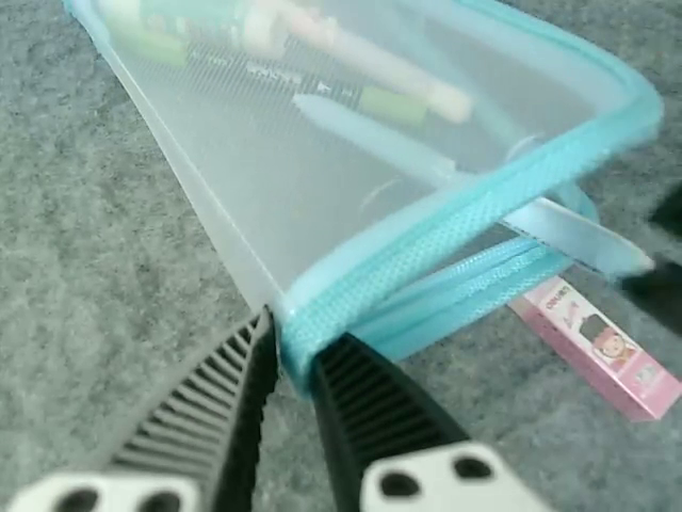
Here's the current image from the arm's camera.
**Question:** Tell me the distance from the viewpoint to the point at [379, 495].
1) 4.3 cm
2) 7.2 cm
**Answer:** 2)

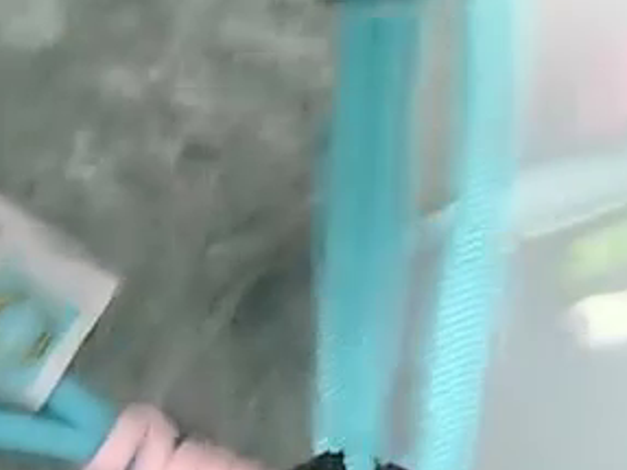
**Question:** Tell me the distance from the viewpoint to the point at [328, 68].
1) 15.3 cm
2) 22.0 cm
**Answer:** 2)

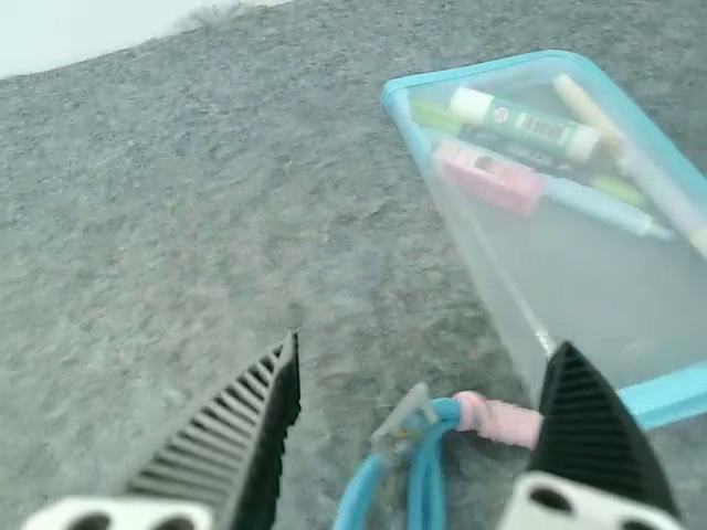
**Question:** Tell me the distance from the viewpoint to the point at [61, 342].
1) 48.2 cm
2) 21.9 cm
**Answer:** 2)

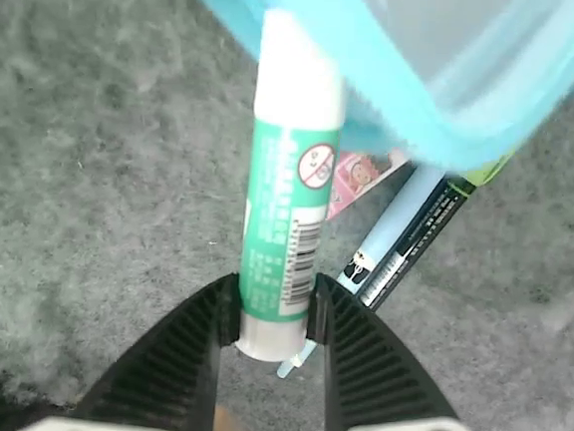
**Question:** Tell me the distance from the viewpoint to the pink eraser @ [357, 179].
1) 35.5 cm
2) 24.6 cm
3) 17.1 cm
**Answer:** 3)

